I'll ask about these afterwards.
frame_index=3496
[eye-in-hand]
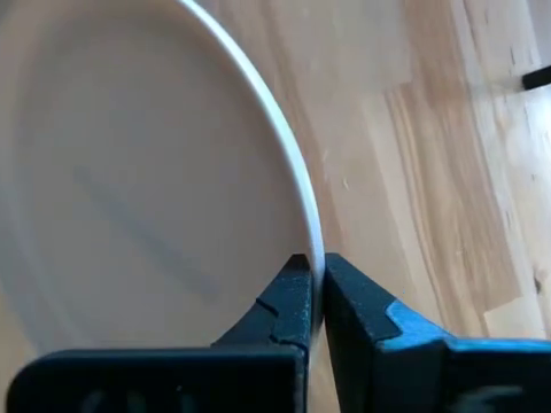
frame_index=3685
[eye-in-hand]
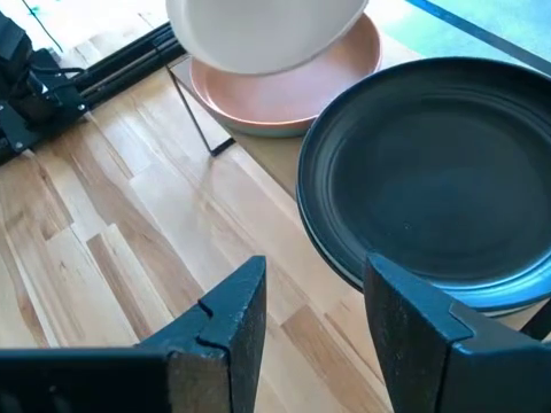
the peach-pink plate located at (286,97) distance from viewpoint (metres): 0.37
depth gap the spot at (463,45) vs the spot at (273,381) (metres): 1.41
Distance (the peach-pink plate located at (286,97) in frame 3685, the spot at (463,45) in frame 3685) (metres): 1.81
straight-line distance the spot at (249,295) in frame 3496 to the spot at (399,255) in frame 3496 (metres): 0.16
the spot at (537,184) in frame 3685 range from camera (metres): 0.23
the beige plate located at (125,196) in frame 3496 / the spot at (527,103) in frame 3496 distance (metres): 0.27
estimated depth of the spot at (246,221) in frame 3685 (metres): 0.47
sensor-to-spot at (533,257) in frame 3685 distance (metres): 0.21
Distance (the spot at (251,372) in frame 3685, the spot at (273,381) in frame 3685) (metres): 0.33
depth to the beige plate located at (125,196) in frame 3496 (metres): 0.13
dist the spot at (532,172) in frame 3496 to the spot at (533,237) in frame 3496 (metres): 0.05
